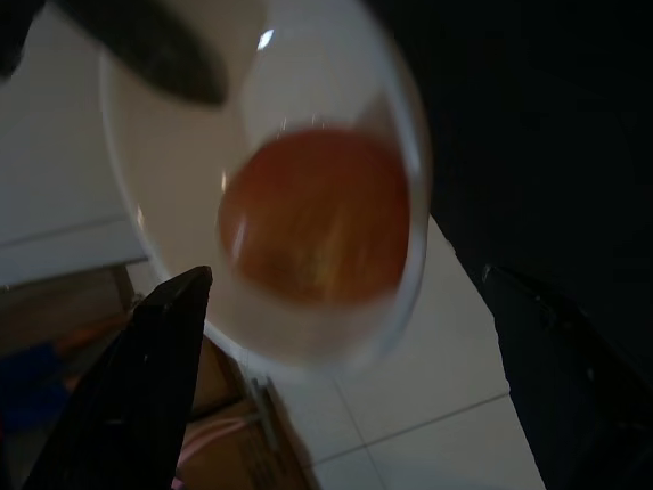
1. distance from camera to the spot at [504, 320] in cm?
9.7
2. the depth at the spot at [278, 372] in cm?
20.8
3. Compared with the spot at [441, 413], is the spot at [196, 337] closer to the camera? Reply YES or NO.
YES
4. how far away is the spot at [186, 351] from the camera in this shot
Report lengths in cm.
9.0
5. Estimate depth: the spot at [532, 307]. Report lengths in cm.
8.6
